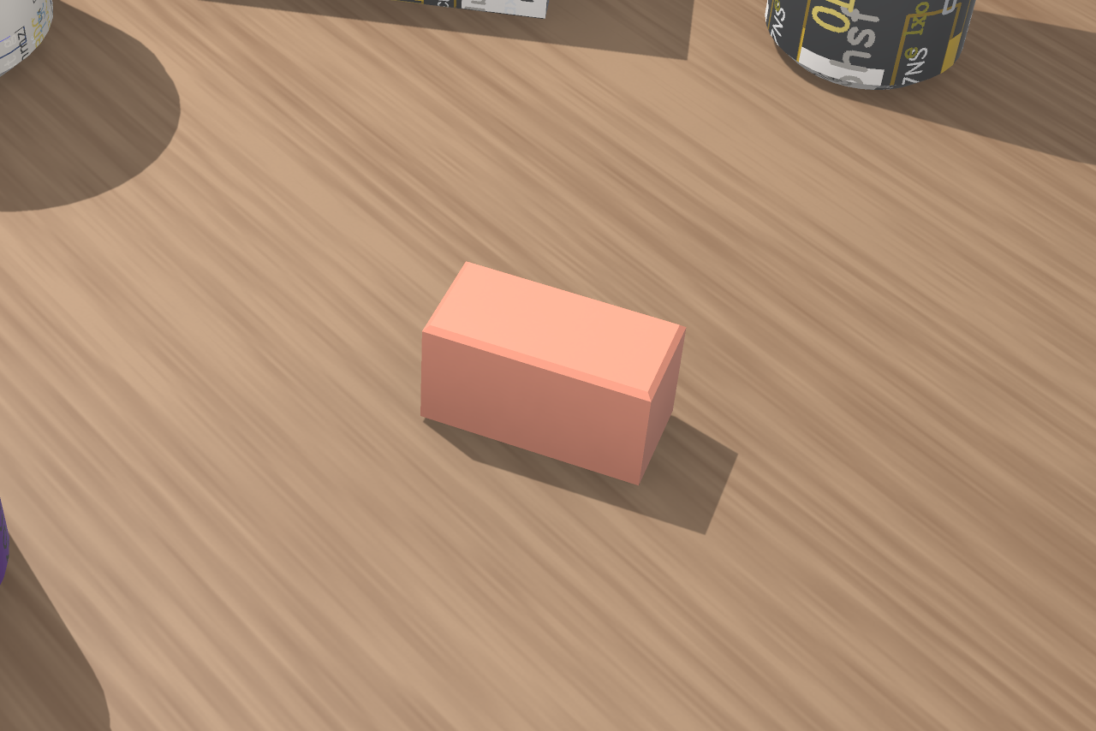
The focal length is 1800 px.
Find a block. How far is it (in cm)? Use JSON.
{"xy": [550, 371], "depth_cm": 41.0}
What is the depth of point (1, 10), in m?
0.503
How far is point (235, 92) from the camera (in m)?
0.525
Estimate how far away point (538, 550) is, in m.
0.410
